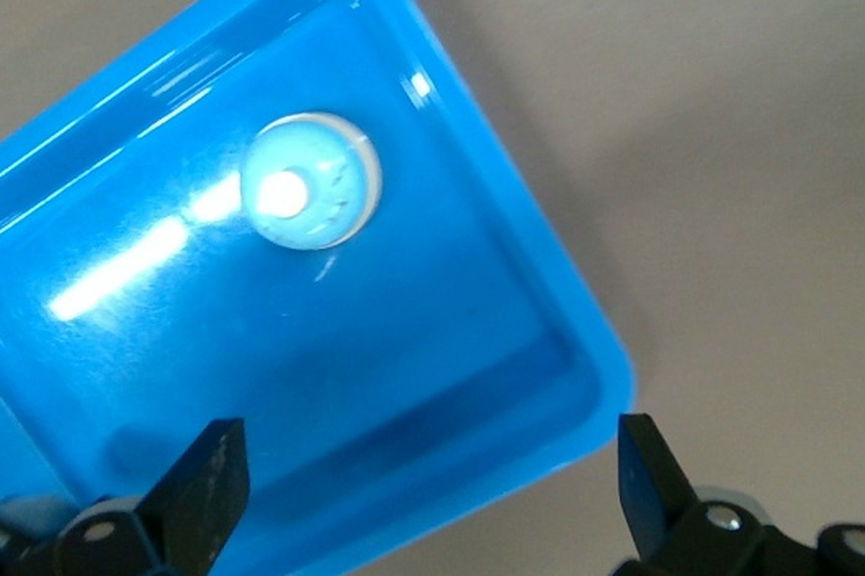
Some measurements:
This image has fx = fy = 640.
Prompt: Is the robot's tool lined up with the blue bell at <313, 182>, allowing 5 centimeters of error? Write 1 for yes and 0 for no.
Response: 0

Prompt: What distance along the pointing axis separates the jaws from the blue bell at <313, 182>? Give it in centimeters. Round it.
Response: 11 centimeters or so.

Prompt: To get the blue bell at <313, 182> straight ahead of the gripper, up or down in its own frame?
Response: It's up in the gripper's frame.

